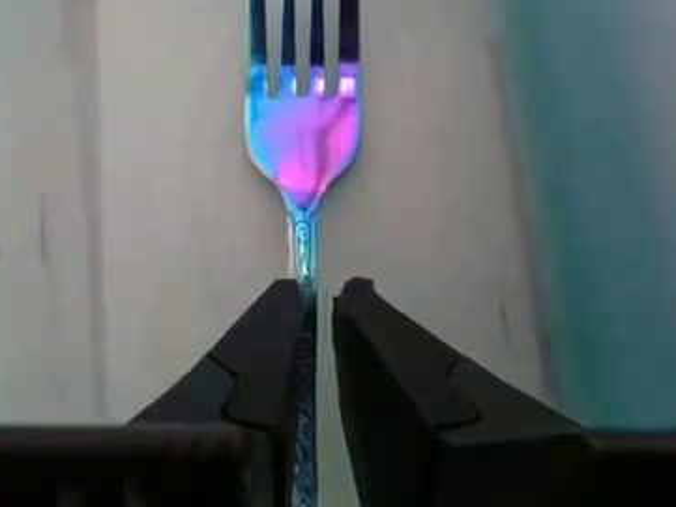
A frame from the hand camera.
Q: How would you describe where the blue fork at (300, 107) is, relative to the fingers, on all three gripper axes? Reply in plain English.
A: Seen from the gripper's frame, the fingertips reach the blue fork at (300, 107) by moving 0.1 centimetres left, 3.0 centimetres up and 2.9 centimetres forward.
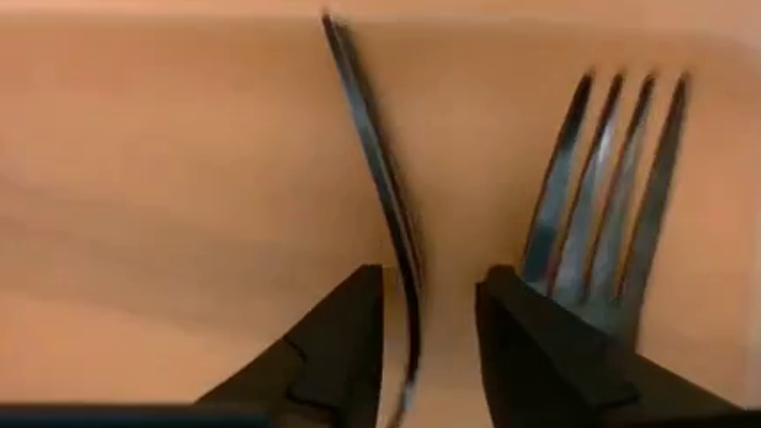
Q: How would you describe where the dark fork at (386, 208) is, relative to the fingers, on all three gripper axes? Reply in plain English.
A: Seen from the gripper's frame, the fingertips reach the dark fork at (386, 208) by moving 0.8 centimetres left, 1.6 centimetres up and 0.3 centimetres forward.
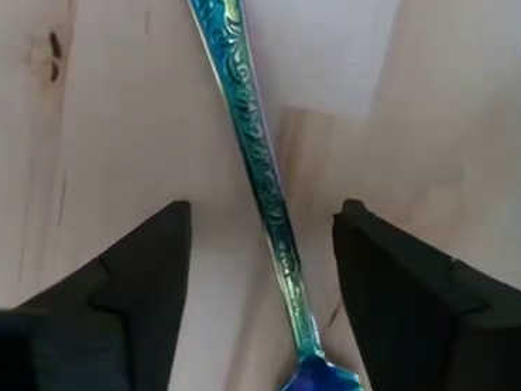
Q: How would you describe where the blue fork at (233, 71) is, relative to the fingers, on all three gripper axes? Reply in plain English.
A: Seen from the gripper's frame, the fingertips reach the blue fork at (233, 71) by moving 0.6 centimetres left, 3.5 centimetres up and 0.4 centimetres forward.
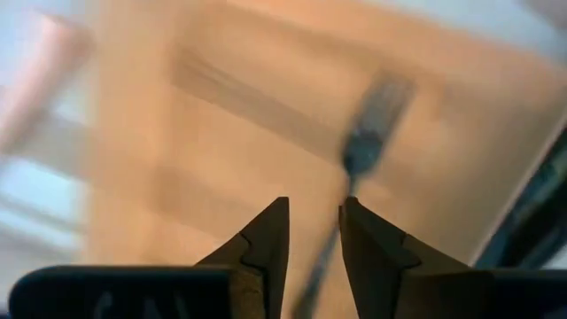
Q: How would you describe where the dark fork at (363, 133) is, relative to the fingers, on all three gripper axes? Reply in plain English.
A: Seen from the gripper's frame, the fingertips reach the dark fork at (363, 133) by moving 3.8 centimetres right, 0.9 centimetres up and 7.9 centimetres forward.
